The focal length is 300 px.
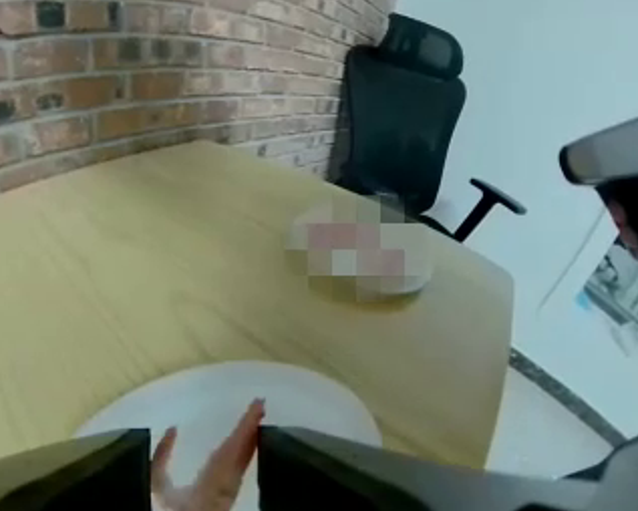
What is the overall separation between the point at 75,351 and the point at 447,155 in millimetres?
1484

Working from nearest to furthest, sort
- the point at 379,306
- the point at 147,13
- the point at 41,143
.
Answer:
the point at 379,306 → the point at 41,143 → the point at 147,13

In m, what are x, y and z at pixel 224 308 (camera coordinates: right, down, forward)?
(-0.072, 0.042, 0.229)

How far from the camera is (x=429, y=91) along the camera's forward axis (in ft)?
3.813

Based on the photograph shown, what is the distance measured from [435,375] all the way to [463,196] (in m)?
1.307

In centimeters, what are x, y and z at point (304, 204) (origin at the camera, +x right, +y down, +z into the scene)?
(-1.8, -7.0, 42.6)

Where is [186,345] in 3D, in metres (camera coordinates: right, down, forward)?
(-0.089, 0.063, 0.190)

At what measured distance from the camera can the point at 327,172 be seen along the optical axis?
4.230ft

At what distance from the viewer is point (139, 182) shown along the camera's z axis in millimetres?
381

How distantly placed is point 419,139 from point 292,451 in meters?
1.310

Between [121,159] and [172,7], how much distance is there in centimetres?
29.2

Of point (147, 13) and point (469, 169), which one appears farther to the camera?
point (469, 169)

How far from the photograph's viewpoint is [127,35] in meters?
0.366

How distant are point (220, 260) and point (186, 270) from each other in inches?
1.43

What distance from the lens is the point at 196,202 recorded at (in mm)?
364

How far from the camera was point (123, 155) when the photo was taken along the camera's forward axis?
458 millimetres

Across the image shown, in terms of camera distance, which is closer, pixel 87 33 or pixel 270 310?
pixel 270 310

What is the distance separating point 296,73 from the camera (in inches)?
32.01

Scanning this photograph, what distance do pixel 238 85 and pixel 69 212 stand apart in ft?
1.679

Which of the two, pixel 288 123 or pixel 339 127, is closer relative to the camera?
pixel 288 123

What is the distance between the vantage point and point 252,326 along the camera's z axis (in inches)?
8.75

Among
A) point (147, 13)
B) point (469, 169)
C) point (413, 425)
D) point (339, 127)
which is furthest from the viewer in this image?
point (469, 169)

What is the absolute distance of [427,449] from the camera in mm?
183
